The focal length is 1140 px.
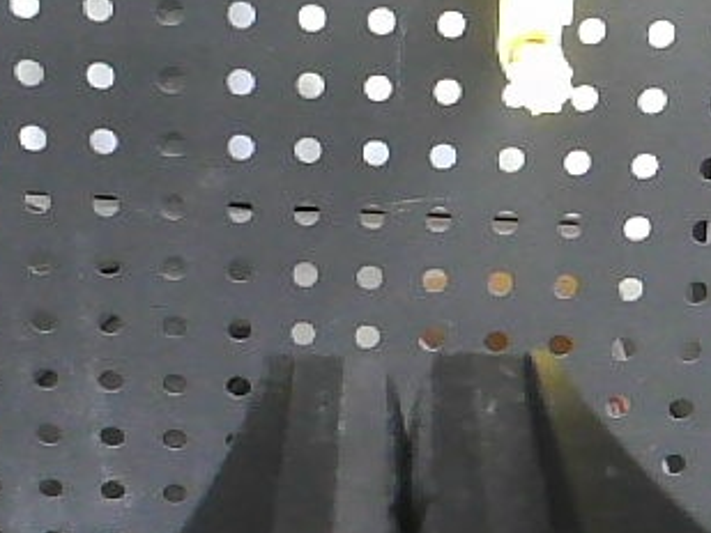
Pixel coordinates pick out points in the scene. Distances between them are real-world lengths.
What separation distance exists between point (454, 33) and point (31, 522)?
0.173 m

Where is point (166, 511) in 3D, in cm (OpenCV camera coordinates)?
(-5.0, 6.4, 31.2)

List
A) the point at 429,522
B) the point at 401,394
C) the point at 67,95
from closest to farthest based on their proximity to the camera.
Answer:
the point at 429,522
the point at 67,95
the point at 401,394

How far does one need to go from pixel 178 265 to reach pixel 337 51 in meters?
0.067

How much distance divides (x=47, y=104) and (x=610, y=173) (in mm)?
134

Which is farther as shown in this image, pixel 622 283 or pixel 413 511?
pixel 622 283

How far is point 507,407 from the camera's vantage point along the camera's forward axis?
0.353 feet

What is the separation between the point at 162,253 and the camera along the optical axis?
28.2 cm

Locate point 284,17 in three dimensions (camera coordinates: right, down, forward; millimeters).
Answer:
(-17, -57, 256)

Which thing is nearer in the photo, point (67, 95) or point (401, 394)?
point (67, 95)

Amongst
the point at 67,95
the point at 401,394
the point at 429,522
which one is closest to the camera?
the point at 429,522

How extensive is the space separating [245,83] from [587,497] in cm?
19.0

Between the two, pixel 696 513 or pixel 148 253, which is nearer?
pixel 148 253

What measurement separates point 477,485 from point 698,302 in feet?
0.666

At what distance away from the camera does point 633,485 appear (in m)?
0.090

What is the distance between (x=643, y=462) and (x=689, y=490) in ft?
0.050

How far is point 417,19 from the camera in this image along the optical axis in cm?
25.5

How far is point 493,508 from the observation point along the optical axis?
0.093m

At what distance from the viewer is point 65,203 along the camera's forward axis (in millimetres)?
277

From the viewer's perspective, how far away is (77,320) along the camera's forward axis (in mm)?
290

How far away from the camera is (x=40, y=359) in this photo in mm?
295

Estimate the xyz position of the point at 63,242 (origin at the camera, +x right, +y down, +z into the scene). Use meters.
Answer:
(-0.071, -0.006, 0.282)

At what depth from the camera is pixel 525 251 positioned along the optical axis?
0.278 meters
